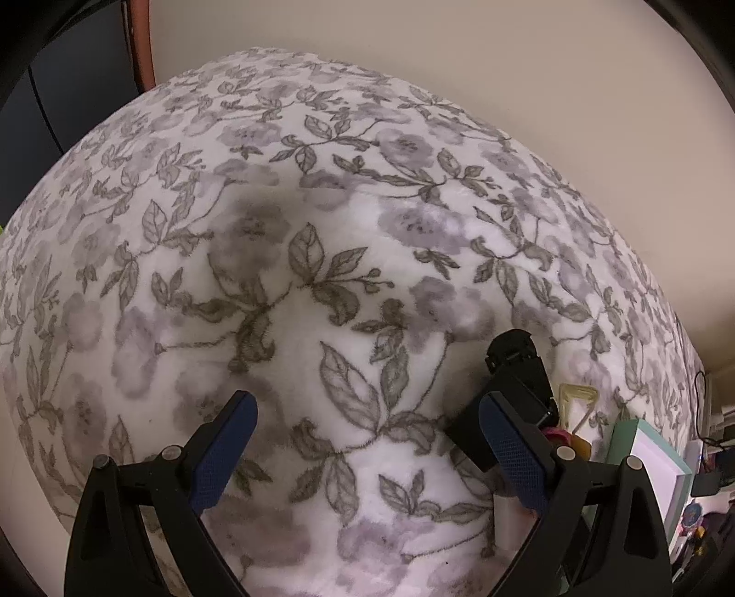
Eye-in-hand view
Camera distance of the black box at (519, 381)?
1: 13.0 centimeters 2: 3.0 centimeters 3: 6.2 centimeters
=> 1: 13.0 centimeters
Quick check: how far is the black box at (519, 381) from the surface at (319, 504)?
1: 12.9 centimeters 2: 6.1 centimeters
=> 1: 12.9 centimeters
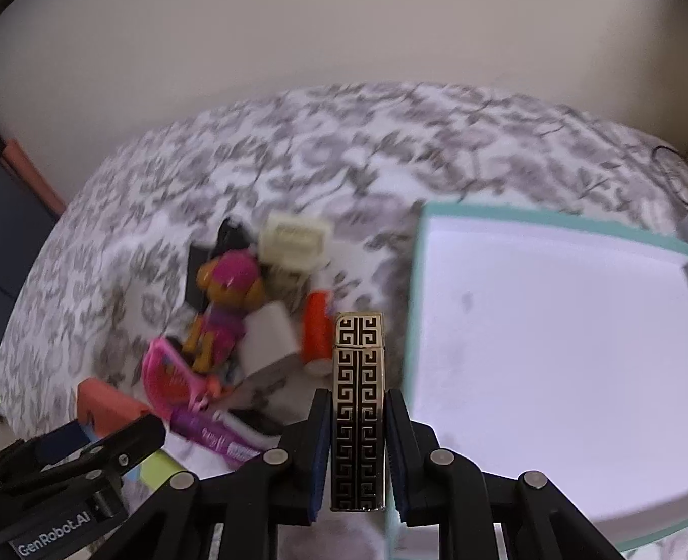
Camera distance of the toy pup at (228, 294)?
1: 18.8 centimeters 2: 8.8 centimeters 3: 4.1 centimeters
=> 1: 18.8 centimeters
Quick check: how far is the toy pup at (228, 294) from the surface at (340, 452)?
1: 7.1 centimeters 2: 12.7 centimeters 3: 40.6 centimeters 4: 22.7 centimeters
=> 2: 12.7 centimeters
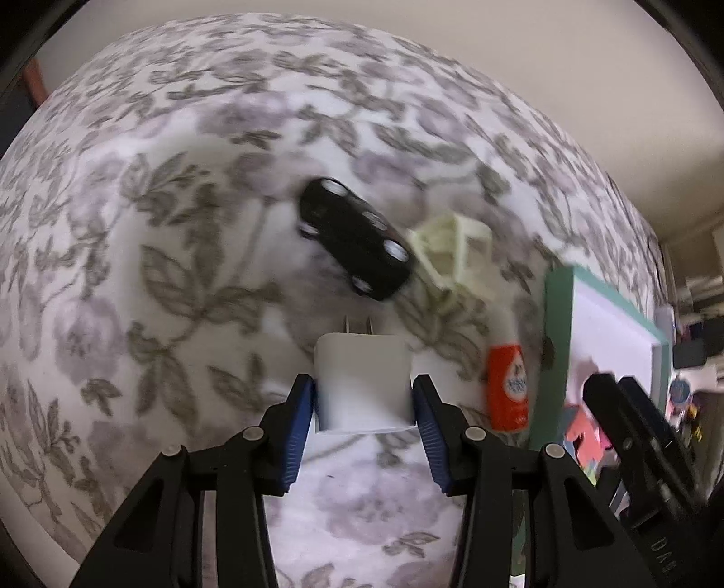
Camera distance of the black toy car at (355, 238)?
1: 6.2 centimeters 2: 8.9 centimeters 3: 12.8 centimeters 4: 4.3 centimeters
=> 3: 12.8 centimeters
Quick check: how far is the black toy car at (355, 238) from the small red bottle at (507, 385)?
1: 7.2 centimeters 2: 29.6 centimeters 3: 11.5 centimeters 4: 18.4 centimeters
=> 3: 11.5 centimeters
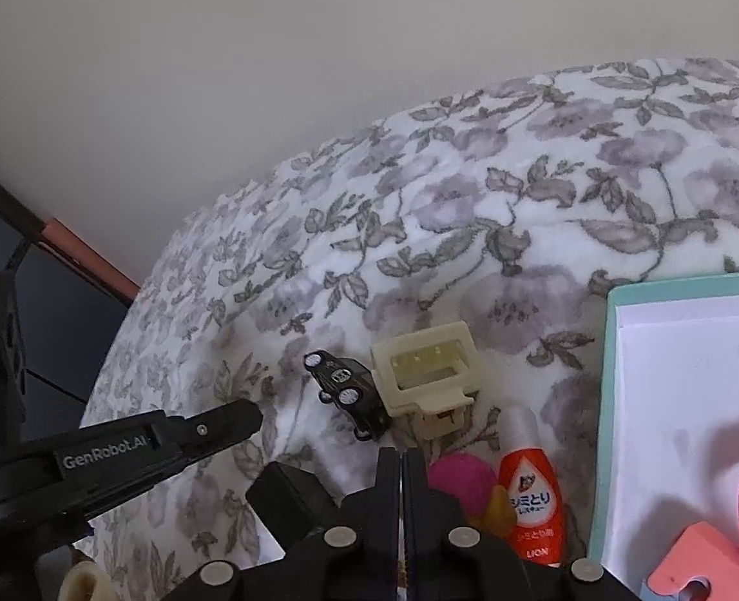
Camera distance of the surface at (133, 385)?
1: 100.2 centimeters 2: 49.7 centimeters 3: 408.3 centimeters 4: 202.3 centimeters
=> 2: 49.7 centimeters
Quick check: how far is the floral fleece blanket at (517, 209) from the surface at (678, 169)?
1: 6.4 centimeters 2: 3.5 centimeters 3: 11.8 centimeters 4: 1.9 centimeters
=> 3: 11.8 centimeters
